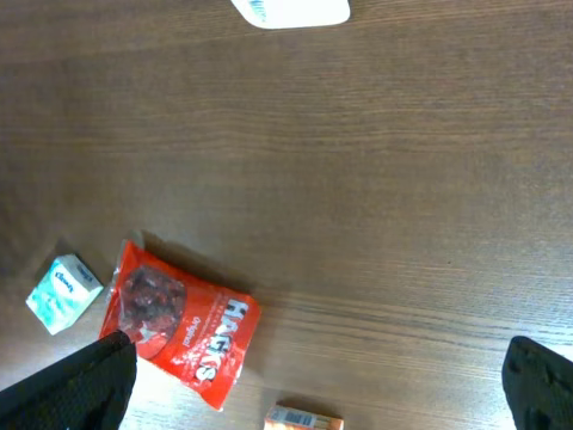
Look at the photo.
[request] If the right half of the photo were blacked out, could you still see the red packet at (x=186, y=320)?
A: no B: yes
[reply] B
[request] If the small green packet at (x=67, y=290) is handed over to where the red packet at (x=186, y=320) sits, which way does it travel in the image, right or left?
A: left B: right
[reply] B
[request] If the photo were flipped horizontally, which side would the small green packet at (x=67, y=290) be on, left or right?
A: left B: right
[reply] B
